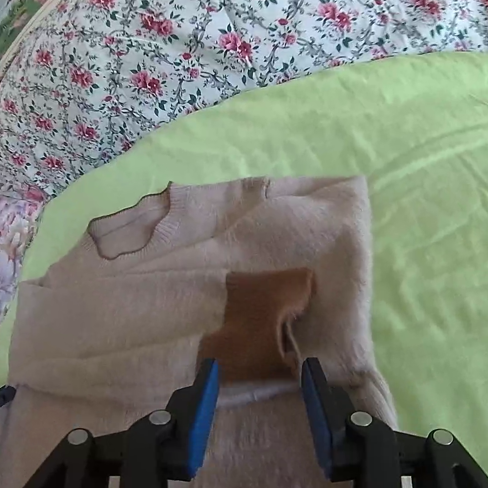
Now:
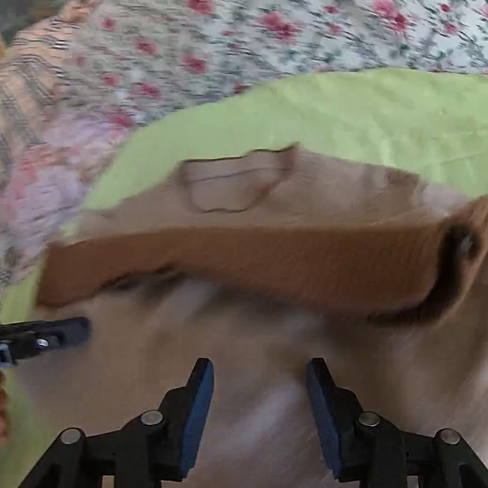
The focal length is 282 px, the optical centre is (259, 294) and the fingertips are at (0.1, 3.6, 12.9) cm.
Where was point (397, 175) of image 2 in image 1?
[250, 184]
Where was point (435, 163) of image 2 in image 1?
[283, 162]
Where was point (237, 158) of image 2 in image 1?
[131, 208]
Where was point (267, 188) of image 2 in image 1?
[155, 225]
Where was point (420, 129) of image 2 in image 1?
[269, 139]
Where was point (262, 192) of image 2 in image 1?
[152, 230]
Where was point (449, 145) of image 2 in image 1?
[294, 144]
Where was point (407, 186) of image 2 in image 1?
[257, 189]
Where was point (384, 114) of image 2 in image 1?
[239, 137]
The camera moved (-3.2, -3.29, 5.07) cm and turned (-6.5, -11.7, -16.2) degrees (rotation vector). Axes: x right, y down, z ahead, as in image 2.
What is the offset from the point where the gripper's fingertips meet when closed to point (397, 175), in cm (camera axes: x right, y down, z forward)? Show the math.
In image 1: (250, 184)
Lens distortion: too large to triangulate
Depth by eye ~ 18.3 cm
Right of the camera ~ 10.5 cm
Down from the camera ~ -9.1 cm
Offset = (right, down, depth) - fingertips = (10.5, -9.1, 18.3) - (0.1, 3.6, 12.9) = (10.4, -12.7, 5.4) cm
Between the fingers? no
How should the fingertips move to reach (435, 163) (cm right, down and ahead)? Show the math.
In image 1: (283, 162)
Lens distortion: too large to triangulate
Depth by eye ~ 18.2 cm
Right of the camera ~ 14.7 cm
Down from the camera ~ -11.0 cm
Offset = (right, down, depth) - fingertips = (14.7, -11.0, 18.2) - (0.1, 3.6, 12.9) = (14.6, -14.6, 5.3) cm
Between the fingers? no
